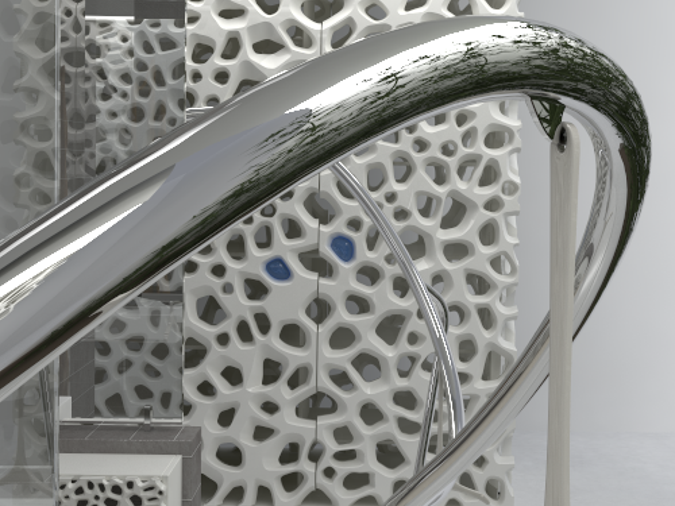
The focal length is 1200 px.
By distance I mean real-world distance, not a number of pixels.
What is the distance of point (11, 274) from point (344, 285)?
5.44 metres

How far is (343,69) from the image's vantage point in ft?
2.19

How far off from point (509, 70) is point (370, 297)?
520 centimetres

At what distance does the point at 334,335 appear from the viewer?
6644 millimetres

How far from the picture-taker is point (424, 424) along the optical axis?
4.84 meters

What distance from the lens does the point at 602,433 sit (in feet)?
26.9

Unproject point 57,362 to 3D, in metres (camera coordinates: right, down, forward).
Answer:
(-0.48, 0.19, 2.10)

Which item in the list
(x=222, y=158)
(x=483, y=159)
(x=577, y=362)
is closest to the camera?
(x=222, y=158)

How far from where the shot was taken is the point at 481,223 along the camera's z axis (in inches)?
233

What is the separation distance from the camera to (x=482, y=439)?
2.20 meters

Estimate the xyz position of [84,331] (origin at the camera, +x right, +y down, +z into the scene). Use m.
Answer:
(-0.12, 0.04, 0.57)

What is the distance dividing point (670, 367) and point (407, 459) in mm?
2923

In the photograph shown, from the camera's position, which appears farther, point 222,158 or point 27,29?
point 27,29

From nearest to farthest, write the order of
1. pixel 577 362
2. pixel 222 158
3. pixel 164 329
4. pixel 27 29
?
1. pixel 222 158
2. pixel 27 29
3. pixel 164 329
4. pixel 577 362

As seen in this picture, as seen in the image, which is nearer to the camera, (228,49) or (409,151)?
(409,151)

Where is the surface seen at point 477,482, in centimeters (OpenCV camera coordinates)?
(70, 115, 603)

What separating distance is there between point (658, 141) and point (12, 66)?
22.5ft

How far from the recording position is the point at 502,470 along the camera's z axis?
6018 millimetres

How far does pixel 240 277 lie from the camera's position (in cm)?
602

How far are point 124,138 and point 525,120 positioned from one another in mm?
4858

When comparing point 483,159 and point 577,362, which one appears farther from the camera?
point 577,362

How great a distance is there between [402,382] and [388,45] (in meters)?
5.38

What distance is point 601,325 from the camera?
822cm
